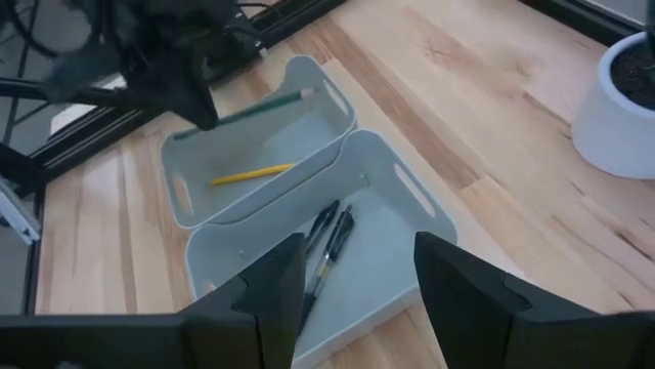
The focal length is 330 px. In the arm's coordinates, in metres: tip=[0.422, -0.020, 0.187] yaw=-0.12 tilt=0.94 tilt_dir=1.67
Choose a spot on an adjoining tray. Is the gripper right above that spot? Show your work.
Adjoining tray: pixel (369, 179)
Where the gripper would land: (411, 333)
Gap right in the picture ≈ -0.024 m
Gap up in the picture ≈ 0.146 m
Picture right, in the arm's axes = (cos(yaw), sin(yaw)) = (cos(-0.12), sin(-0.12)) = (0.993, -0.120)
Picture up, in the arm's axes = (-sin(yaw), cos(yaw)) = (0.120, 0.993)
Move = gap right × picture right + gap up × picture up = -0.024 × (0.993, -0.120) + 0.146 × (0.120, 0.993) = (-0.006, 0.148) m
Goal = tip + move = (0.422, -0.020) + (-0.006, 0.148) = (0.416, 0.128) m
Length of the move = √((-0.006)² + 0.148²) = 0.148 m
Lined up (within 0.02 m)? 0.148 ≥ 0.02, so no
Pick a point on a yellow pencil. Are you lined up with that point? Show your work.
Yellow pencil: pixel (237, 177)
Where the gripper would land: (411, 333)
Gap right in the picture ≈ -0.186 m
Gap up in the picture ≈ 0.182 m
Picture right, in the arm's axes = (cos(yaw), sin(yaw)) = (cos(-0.12), sin(-0.12)) = (0.993, -0.120)
Picture up, in the arm's axes = (-sin(yaw), cos(yaw)) = (0.120, 0.993)
Move = gap right × picture right + gap up × picture up = -0.186 × (0.993, -0.120) + 0.182 × (0.120, 0.993) = (-0.163, 0.203) m
Goal = tip + move = (0.422, -0.020) + (-0.163, 0.203) = (0.259, 0.183) m
Length of the move = √((-0.163)² + 0.203²) = 0.260 m
Lined up (within 0.02 m)? 0.260 ≥ 0.02, so no
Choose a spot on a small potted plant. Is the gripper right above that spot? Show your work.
Small potted plant: pixel (612, 129)
Where the gripper would land: (411, 333)
Gap right in the picture ≈ 0.175 m
Gap up in the picture ≈ 0.134 m
Picture right, in the arm's axes = (cos(yaw), sin(yaw)) = (cos(-0.12), sin(-0.12)) = (0.993, -0.120)
Picture up, in the arm's axes = (-sin(yaw), cos(yaw)) = (0.120, 0.993)
Move = gap right × picture right + gap up × picture up = 0.175 × (0.993, -0.120) + 0.134 × (0.120, 0.993) = (0.190, 0.112) m
Goal = tip + move = (0.422, -0.020) + (0.190, 0.112) = (0.612, 0.092) m
Length of the move = √(0.190² + 0.112²) = 0.221 m
Lined up (within 0.02 m)? 0.221 ≥ 0.02, so no
